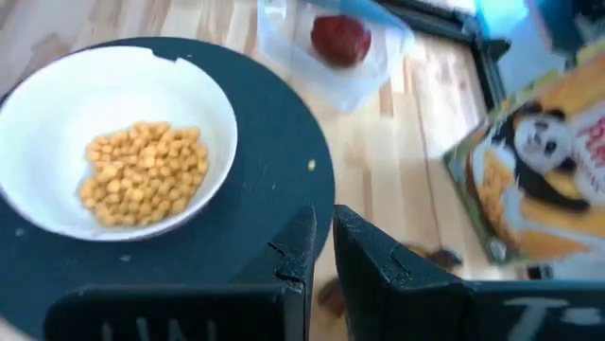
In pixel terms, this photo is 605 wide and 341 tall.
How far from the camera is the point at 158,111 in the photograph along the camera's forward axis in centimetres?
34.1

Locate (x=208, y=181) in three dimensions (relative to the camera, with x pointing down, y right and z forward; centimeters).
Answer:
(1.2, -9.2, 31.1)

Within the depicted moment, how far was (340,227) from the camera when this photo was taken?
0.091 metres

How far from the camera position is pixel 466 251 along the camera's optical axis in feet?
1.335

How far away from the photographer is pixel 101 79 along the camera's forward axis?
305mm

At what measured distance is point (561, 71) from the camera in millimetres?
311

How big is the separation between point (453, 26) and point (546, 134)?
0.350 m

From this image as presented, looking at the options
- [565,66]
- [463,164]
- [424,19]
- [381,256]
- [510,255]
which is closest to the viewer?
[381,256]

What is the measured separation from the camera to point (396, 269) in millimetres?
64

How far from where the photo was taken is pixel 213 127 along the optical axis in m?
0.327

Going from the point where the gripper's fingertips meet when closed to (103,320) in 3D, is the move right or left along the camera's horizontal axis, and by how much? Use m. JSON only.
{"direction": "left", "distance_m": 0.033}

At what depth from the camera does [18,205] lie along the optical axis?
0.220 meters

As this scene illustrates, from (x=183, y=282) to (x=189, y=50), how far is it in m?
0.299

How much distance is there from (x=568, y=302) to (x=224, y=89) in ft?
1.366

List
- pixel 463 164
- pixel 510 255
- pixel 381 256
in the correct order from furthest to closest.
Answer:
1. pixel 463 164
2. pixel 510 255
3. pixel 381 256

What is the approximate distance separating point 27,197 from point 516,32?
115.53 inches

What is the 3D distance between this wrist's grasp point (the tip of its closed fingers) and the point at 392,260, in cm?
4.3

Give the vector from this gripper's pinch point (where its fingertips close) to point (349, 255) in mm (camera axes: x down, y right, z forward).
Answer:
(5, 3, -25)

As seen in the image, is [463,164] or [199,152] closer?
[199,152]

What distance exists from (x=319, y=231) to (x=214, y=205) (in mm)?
125

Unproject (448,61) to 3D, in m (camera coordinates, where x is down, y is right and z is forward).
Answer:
(-0.198, 0.273, 0.565)

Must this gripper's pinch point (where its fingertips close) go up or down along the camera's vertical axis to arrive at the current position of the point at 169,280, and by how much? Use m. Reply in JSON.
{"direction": "down", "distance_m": 0.092}

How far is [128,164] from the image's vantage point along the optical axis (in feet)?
1.005

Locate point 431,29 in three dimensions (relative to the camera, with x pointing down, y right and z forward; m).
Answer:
(-0.259, 0.245, 0.573)

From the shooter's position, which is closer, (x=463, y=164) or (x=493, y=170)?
(x=493, y=170)

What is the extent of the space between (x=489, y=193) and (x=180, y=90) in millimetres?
391
